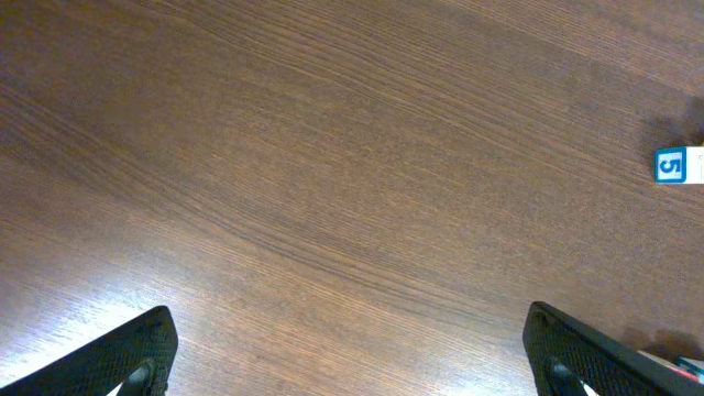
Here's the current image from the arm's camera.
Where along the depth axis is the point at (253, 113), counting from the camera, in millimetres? I'd estimate 326 mm.
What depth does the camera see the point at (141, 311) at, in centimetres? Estimated at 33.0 cm.
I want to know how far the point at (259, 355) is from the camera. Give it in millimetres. About 328 mm.
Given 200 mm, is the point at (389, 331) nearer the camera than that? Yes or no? no
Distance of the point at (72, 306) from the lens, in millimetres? The point at (72, 306) sits about 331 mm away.
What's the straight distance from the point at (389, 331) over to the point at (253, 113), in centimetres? Somewhere around 23.5 cm.
